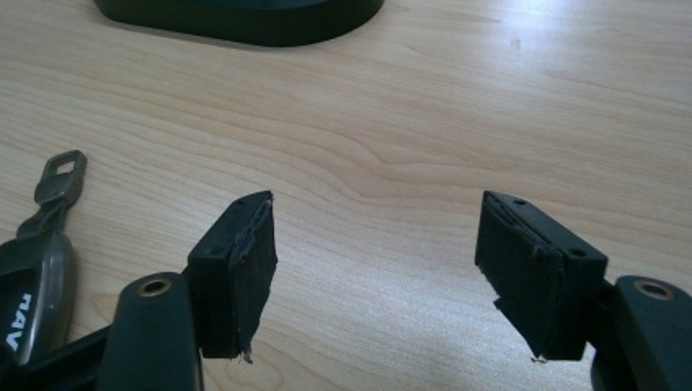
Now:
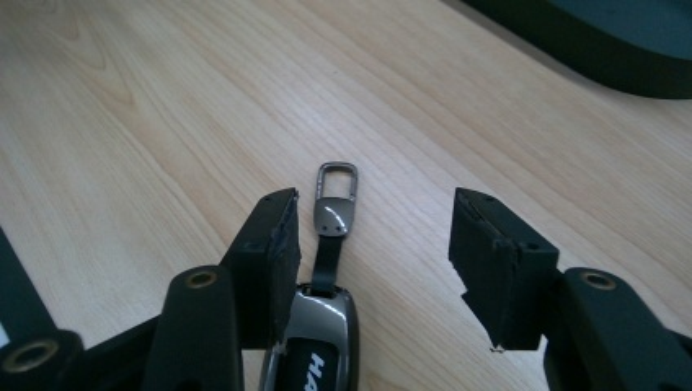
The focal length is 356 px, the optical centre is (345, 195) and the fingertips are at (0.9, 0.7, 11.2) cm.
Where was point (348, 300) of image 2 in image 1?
[64, 244]
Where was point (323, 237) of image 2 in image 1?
[43, 204]
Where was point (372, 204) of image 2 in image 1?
[100, 173]
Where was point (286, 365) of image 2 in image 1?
out of view
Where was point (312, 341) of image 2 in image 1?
[13, 278]
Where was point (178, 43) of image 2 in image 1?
out of view
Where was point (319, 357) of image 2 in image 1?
[29, 295]
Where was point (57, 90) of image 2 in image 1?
out of view
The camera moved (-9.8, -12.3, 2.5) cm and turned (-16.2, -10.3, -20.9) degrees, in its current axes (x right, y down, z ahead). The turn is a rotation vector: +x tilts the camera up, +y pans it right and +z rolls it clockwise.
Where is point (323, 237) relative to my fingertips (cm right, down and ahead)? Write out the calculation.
Same point in image 1: (43, 204)
Lens distortion: small
Corrected for the turn = (43, 204) rotated by (16.2, 10.3, 20.9) degrees = (155, 15)
Disparity in y = 15 - 237 = -222 px
Pixels from centre = 15 - 195 = -180 px
Depth = (focal length × move down - pixels from centre × move ahead) / disparity = (356 × (-12.3) - (-180) × 2.5) / (-222) = (-4378.8 - (-450)) / (-222) = -3928.8 / (-222) = 17.7 cm
Right of the camera = (x - centre x) × depth / focal length = (323 - 345) × 17.7 / 356 = -1.1 cm
Down from the camera = (y - centre y) × depth / focal length = (237 - 195) × 17.7 / 356 = 2.1 cm
Offset = (right, down, depth) - fingertips = (-1.1, 2.1, 17.7) - (0.9, 0.7, 11.2) = (-2.0, 1.4, 6.5) cm
Would closing now pinch that exact spot? no
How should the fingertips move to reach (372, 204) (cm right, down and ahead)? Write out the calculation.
Same point in image 1: (100, 173)
Lens distortion: small
Corrected for the turn = (100, 173) rotated by (16.2, 10.3, 20.9) degrees = (208, 0)
Disparity in y = 0 - 204 = -204 px
Pixels from centre = 0 - 195 = -195 px
Depth = (focal length × move down - pixels from centre × move ahead) / disparity = (356 × (-12.3) - (-195) × 2.5) / (-204) = (-4378.8 - (-487.5)) / (-204) = -3891.3 / (-204) = 19.1 cm
Right of the camera = (x - centre x) × depth / focal length = (372 - 345) × 19.1 / 356 = 1.4 cm
Down from the camera = (y - centre y) × depth / focal length = (204 - 195) × 19.1 / 356 = 0.5 cm
Offset = (right, down, depth) - fingertips = (1.4, 0.5, 19.1) - (0.9, 0.7, 11.2) = (0.5, -0.2, 7.9) cm
Would closing now pinch that exact spot? no
